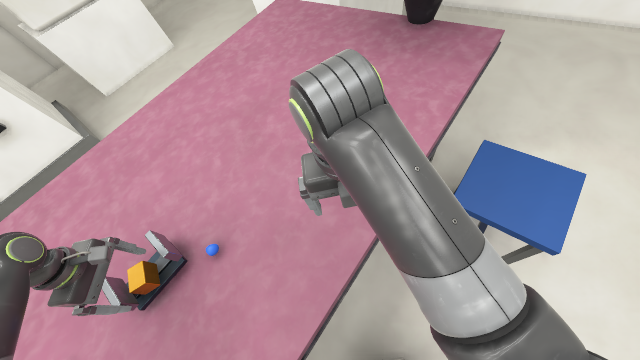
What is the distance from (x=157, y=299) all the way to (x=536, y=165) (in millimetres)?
1373

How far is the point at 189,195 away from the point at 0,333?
453mm

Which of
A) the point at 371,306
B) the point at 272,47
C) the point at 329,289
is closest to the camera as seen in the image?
the point at 329,289

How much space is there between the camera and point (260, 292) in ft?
1.75

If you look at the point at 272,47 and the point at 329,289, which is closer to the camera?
the point at 329,289

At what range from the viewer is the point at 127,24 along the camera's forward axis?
266.9 centimetres

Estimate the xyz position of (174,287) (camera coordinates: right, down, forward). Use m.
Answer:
(-0.361, 0.267, 0.579)

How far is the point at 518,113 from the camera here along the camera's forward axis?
1.60 metres

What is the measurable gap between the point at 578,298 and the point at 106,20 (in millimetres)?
4417

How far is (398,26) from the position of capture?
93.1cm

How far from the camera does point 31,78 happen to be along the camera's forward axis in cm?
334.7

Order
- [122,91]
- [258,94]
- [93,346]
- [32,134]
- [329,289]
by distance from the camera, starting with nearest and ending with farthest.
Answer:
1. [329,289]
2. [93,346]
3. [258,94]
4. [32,134]
5. [122,91]

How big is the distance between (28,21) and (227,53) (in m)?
2.68

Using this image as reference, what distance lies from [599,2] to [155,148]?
3141 mm

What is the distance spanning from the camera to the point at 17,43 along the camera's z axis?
3124 millimetres

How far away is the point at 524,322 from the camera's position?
0.14 m

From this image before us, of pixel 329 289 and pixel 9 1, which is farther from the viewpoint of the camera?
pixel 9 1

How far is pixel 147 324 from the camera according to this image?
0.55 m

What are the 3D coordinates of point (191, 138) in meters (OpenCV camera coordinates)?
(-0.464, -0.150, 0.842)

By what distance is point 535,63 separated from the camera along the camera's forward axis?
70.36 inches

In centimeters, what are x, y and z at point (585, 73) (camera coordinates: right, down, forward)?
(188.5, -75.6, 165.5)

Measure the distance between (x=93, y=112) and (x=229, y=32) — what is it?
6.112 ft

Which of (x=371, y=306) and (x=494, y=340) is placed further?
(x=371, y=306)
